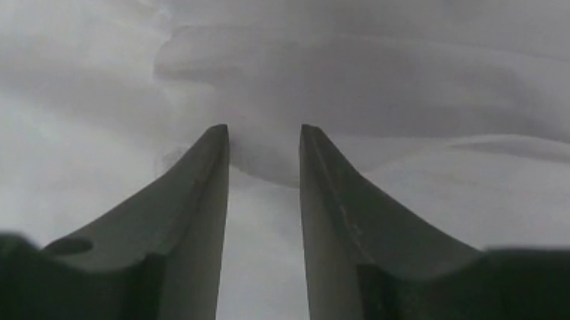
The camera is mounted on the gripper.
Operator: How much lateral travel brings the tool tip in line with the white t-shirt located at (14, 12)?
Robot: Left: 9.0cm.
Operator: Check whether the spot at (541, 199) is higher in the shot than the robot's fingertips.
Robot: No.
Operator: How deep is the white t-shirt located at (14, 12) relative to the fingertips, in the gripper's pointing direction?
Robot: 7.0cm.
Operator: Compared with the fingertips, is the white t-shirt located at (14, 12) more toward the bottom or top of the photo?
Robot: Top.
